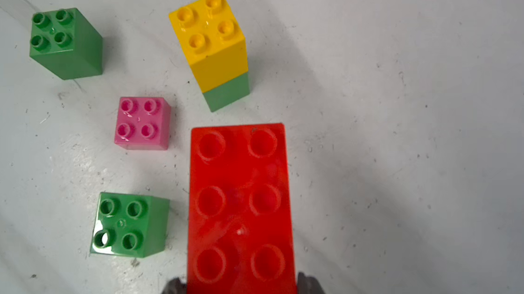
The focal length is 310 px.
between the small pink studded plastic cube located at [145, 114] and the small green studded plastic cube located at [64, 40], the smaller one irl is the small pink studded plastic cube.
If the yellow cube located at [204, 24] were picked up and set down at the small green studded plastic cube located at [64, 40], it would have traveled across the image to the left.
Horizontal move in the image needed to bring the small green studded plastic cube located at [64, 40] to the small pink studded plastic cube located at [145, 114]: right.
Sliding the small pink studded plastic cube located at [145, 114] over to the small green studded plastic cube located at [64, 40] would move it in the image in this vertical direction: up.
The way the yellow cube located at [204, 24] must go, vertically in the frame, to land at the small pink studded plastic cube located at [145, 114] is down.
